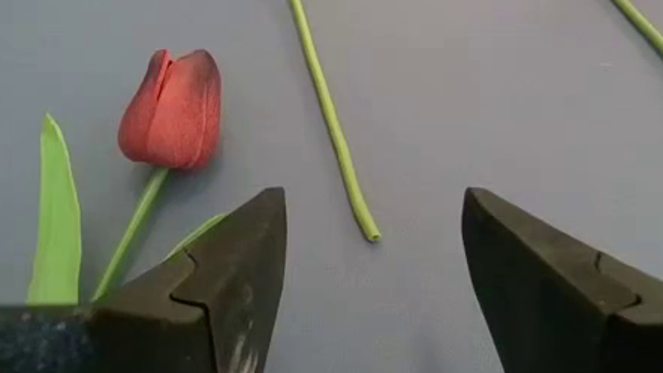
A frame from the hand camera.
> Would the dark maroon tulip go between two walls 0.017m apart? Reply YES or NO.
NO
> i need the depth for the dark maroon tulip
Answer in meters. Answer in a sentence.
As far as I can tell, the dark maroon tulip is 0.170m from the camera.
